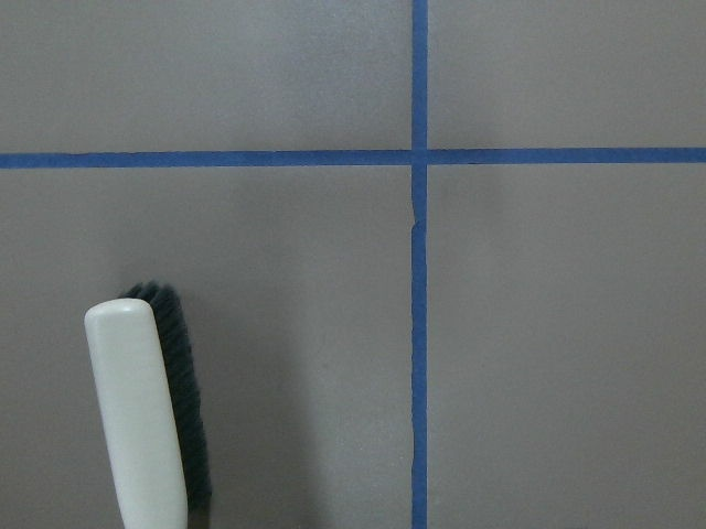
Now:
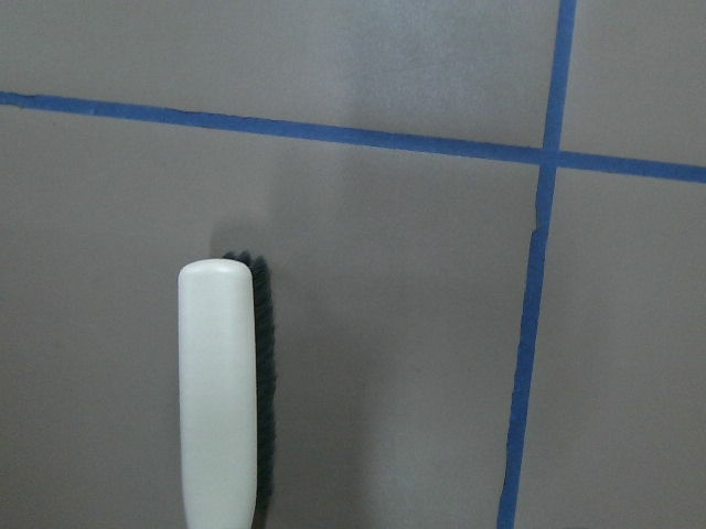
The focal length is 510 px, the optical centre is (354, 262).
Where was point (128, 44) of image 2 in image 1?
[8, 95]
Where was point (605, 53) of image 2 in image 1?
[458, 53]
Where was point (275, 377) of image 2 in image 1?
[198, 389]
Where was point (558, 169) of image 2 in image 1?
[428, 166]
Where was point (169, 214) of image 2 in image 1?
[75, 253]
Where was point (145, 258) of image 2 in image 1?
[59, 297]
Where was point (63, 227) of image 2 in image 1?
out of view
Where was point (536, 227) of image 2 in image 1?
[415, 222]
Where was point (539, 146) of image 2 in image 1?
[409, 147]
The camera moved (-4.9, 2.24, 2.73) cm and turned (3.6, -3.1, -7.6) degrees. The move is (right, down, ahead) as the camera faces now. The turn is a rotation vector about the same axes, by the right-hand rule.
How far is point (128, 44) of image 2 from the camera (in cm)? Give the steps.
In image 1: (8, 95)
Lens distortion: small
With the camera's turn undone = (8, 95) rotated by (-3.6, 3.1, 7.6) degrees = (75, 95)
Shift in x = 75 − 128 = -53 px
Pixels from centre = 75 − 354 = -279 px
Depth = (focal length × move right − pixels from centre × move ahead) / shift = (510 × (-4.9) − (-279) × 2.73) / (-53) = (-2499 − (-761.67)) / (-53) = -1737.33 / (-53) = 32.8 cm
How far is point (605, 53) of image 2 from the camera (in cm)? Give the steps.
In image 1: (458, 53)
Lens distortion: small
With the camera's turn undone = (458, 53) rotated by (-3.6, 3.1, 7.6) degrees = (509, 104)
Shift in x = 509 − 605 = -96 px
Pixels from centre = 509 − 354 = 155 px
Depth = (focal length × move right − pixels from centre × move ahead) / shift = (510 × (-4.9) − 155 × 2.73) / (-96) = (-2499 − 423.15) / (-96) = -2922.15 / (-96) = 30.4 cm
